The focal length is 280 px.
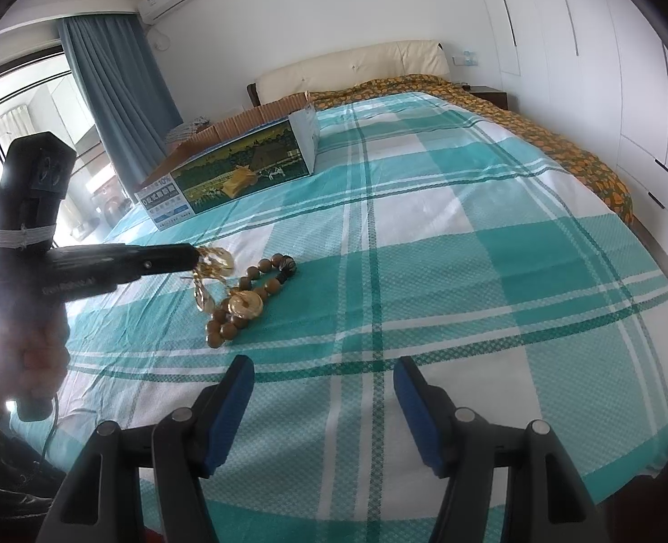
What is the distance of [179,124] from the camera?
216.8 centimetres

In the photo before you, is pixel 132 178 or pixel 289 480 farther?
pixel 132 178

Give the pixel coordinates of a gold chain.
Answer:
(212, 267)

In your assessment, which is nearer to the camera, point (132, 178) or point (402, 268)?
point (402, 268)

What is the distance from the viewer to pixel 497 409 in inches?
3.90

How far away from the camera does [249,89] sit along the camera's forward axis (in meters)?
2.019

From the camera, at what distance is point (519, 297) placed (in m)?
0.136

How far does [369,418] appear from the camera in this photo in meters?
0.116

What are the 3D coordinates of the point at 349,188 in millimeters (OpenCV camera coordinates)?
(17, -89, 286)

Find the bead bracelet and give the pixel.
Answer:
[255, 296]

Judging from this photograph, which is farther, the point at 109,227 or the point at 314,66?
the point at 109,227

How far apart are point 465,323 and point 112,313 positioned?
0.359 metres

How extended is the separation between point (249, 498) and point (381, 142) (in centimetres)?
41.4

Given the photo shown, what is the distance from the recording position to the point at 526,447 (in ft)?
0.181

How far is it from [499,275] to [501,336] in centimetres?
4.4

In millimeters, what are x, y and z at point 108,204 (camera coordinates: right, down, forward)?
(-2167, -686, 1965)

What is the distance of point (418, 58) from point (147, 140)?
2.234m

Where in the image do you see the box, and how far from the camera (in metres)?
(237,172), 0.333 metres

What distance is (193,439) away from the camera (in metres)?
0.061

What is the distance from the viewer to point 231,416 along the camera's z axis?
0.270 feet

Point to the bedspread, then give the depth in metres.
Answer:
[463, 244], 0.179 metres
